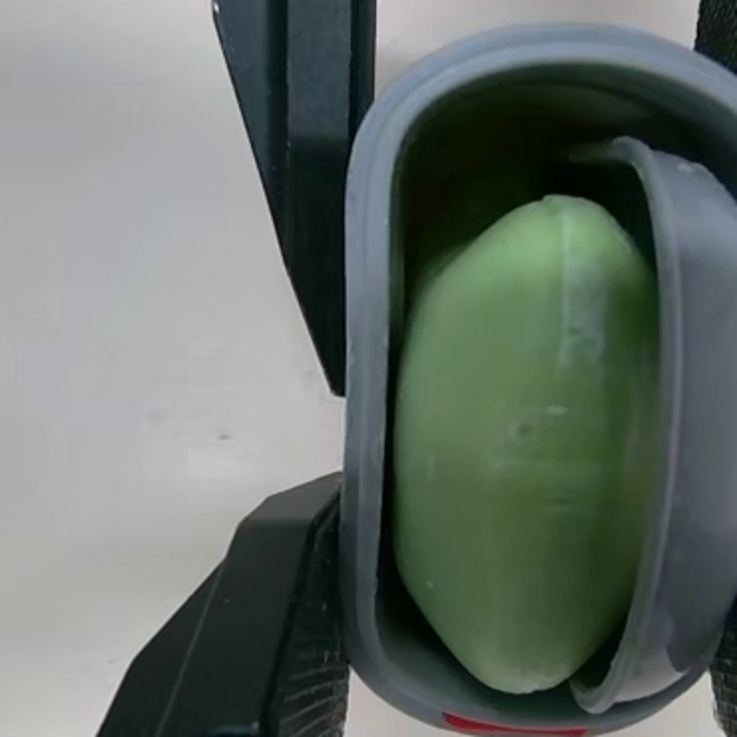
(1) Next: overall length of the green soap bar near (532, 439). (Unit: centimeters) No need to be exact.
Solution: 4
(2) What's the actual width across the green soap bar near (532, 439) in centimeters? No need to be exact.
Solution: 2
